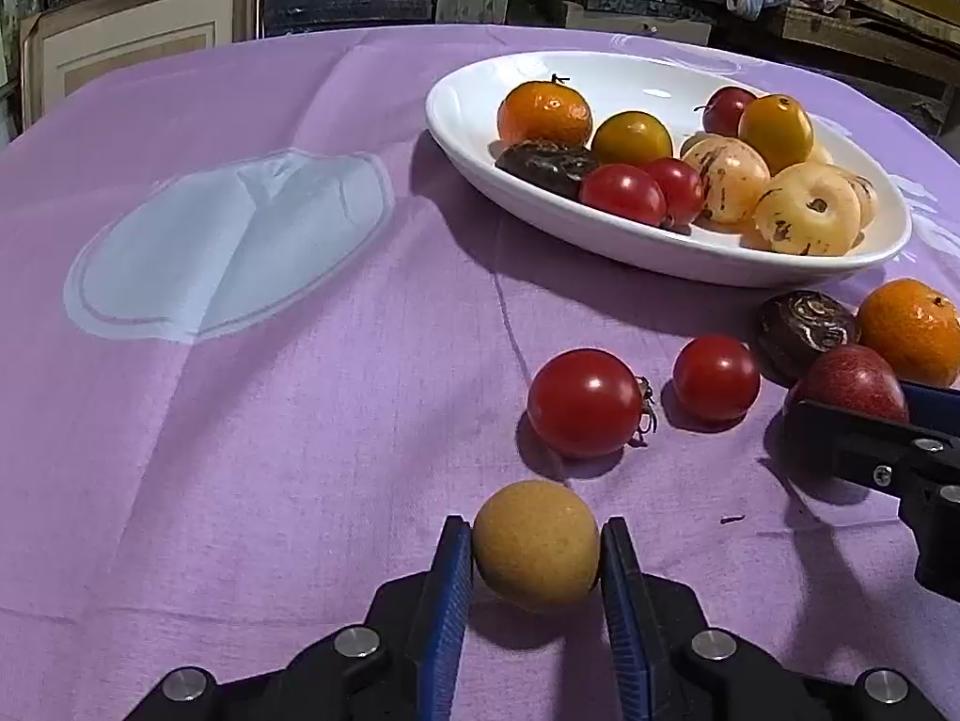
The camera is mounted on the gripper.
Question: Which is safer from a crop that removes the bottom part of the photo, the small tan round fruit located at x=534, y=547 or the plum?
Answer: The plum

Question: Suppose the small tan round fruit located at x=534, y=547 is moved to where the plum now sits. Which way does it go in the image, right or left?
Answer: Right

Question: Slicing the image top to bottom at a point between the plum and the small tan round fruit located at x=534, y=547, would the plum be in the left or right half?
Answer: Right

